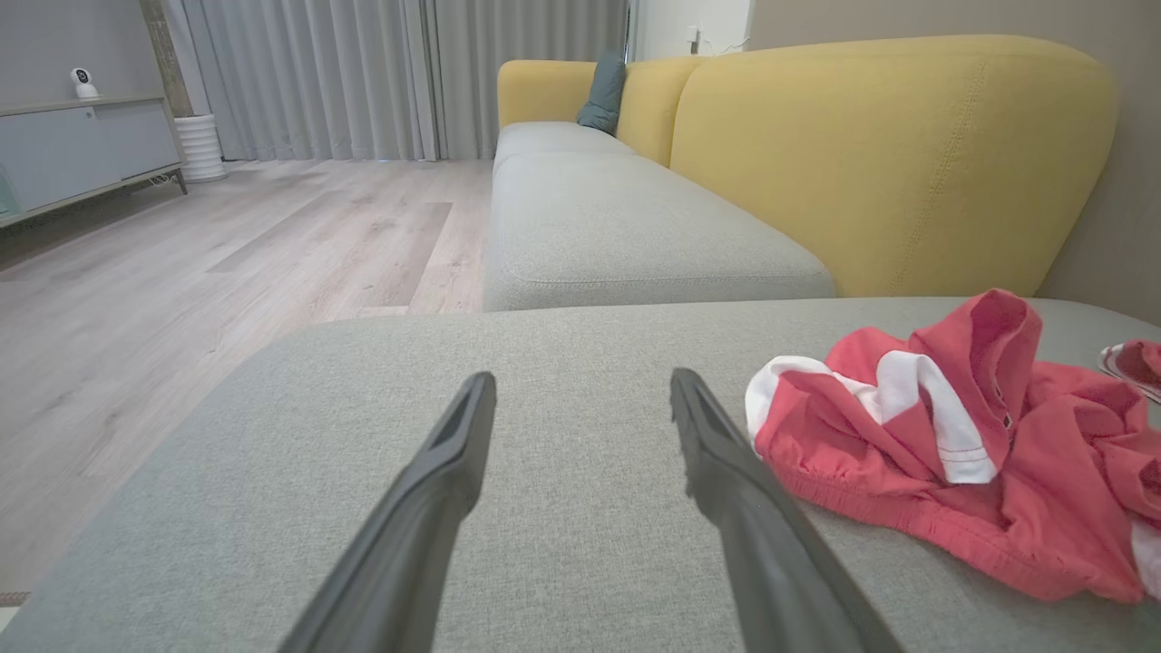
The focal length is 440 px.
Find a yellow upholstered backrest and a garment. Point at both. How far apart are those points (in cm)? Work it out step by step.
Yellow upholstered backrest: at (912, 148), depth ~ 61.3 cm
Garment: at (977, 447), depth ~ 21.9 cm
Offset across the image ~ 43.0 cm
Depth offset = 61.3 - 21.9 = 39.4 cm
Straight-line distance = sqrt(offset across the image**2 + depth offset**2) = sqrt(43.0**2 + 39.4**2) = 58.3 cm
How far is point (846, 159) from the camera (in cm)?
73.8
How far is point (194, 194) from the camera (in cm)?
233.7
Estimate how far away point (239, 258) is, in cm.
156.0
